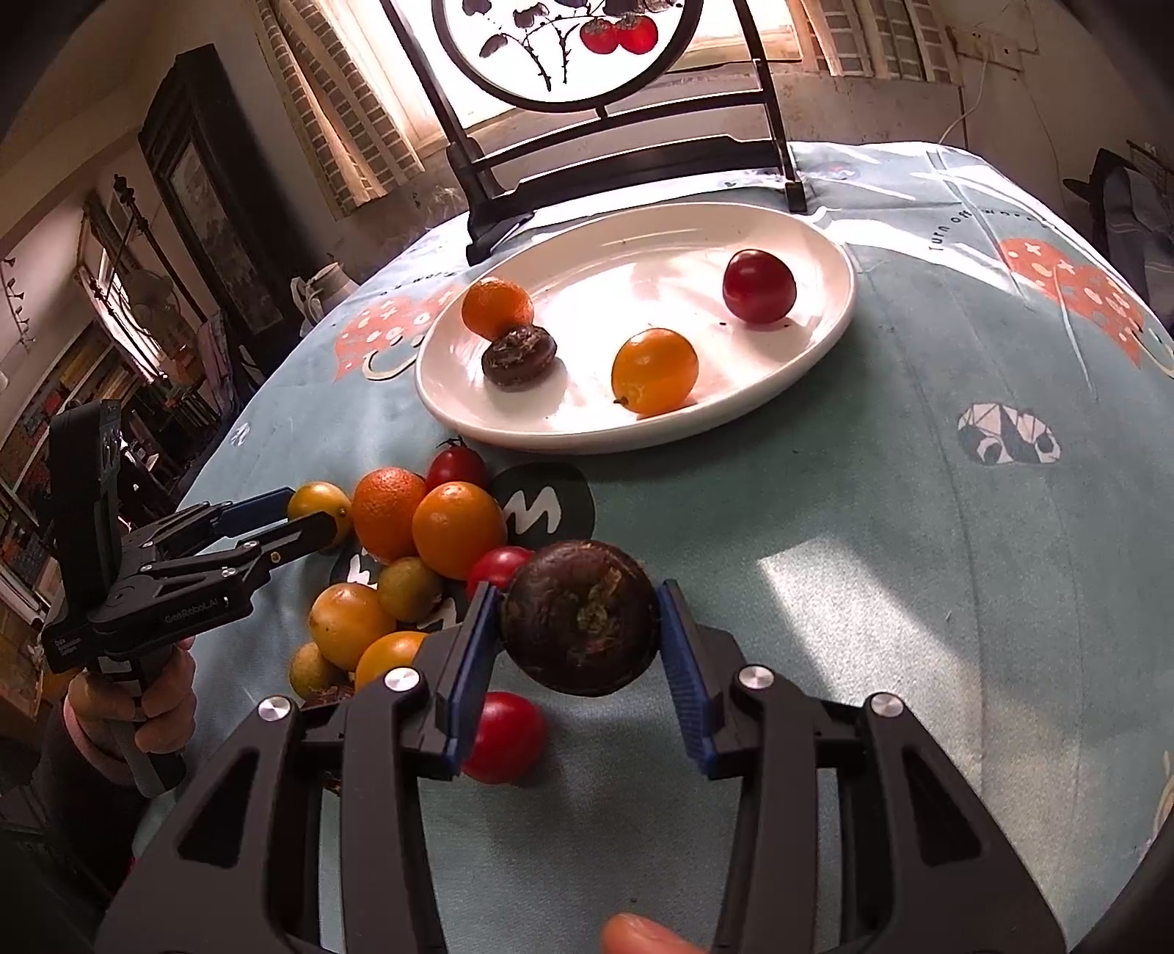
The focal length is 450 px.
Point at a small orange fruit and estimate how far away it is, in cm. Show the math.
Pixel: (654, 371)
Edge pixels: (618, 351), (689, 392)
Apparent size = √((689 - 618)² + (392 - 351)²) = 82 px
Physical size ≈ 3.4 cm
Depth = focal length · physical size / apparent size = 450 · 3.4 / 82 = 18.7 cm
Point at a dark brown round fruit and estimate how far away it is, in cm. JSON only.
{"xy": [580, 632], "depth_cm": 10.5}
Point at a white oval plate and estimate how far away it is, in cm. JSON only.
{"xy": [807, 241], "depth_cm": 22.1}
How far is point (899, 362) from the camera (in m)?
0.162
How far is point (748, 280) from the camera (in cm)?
19.4
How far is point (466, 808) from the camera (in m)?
0.117
